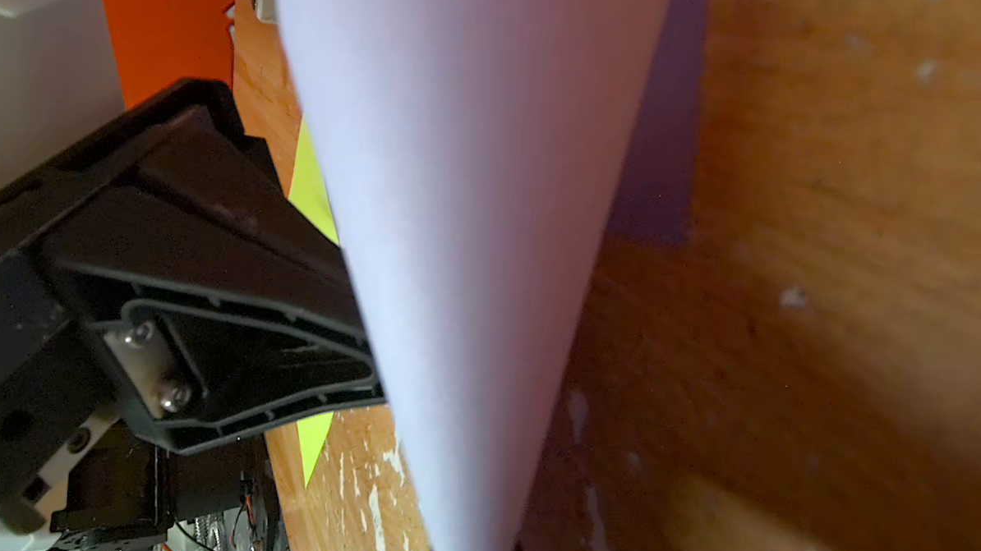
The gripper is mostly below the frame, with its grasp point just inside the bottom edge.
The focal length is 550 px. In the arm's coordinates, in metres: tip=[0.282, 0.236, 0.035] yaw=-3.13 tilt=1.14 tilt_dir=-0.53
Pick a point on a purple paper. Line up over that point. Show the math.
Purple paper: pixel (662, 160)
Where the gripper would land: (583, 501)
Error right in the picture: about 0.021 m
Error up in the picture: about 0.059 m
Picture right, in the arm's axes = (cos(yaw), sin(yaw)) = (cos(-3.13), sin(-3.13)) = (-1.000, -0.012)
Picture up, in the arm's axes = (-sin(yaw), cos(yaw)) = (0.012, -1.000)
Move = error right * picture right + error up * picture up = 0.021 * (-1.000, -0.012) + 0.059 * (0.012, -1.000) = (-0.020, -0.059) m
Goal = tip + move = (0.282, 0.236) + (-0.020, -0.059) = (0.262, 0.177) m
Length of the move = sqrt((-0.020)^2 + (-0.059)^2) = 0.062 m
Already lined up (within 0.02 m)? 0.062 >= 0.02, so no
